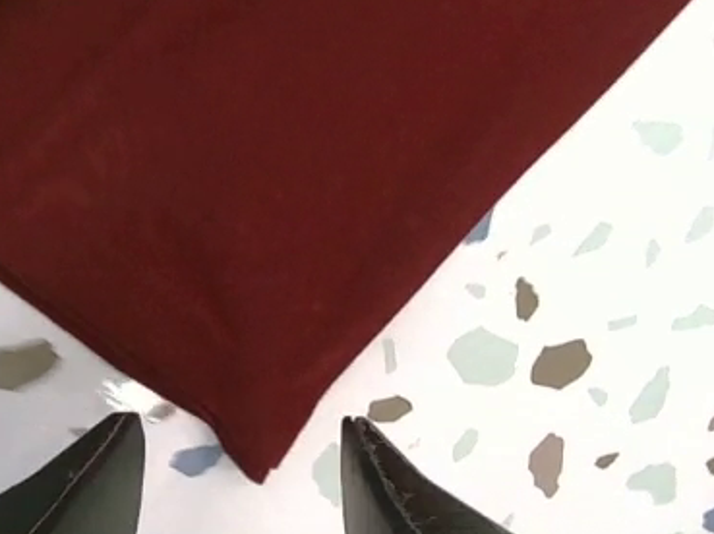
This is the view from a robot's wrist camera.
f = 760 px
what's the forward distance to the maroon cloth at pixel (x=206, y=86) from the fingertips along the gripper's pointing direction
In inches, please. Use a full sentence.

The approach-axis offset between the TCP and the maroon cloth at pixel (x=206, y=86) is 3.5 inches.

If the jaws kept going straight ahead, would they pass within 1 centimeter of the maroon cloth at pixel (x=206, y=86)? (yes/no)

no

